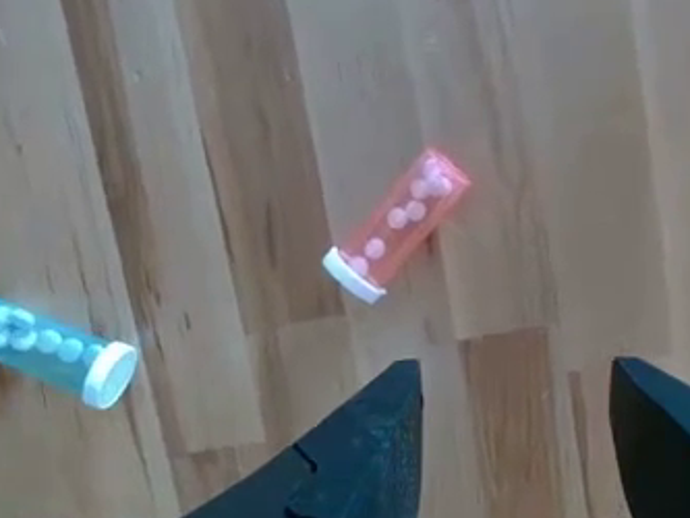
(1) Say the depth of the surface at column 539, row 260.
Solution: 0.266 m.
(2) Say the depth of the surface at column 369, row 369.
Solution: 0.284 m.
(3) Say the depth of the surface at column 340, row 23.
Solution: 0.266 m.
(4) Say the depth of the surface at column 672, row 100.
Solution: 0.248 m.
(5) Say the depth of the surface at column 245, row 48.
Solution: 0.273 m.
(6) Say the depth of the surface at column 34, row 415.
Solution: 0.309 m.
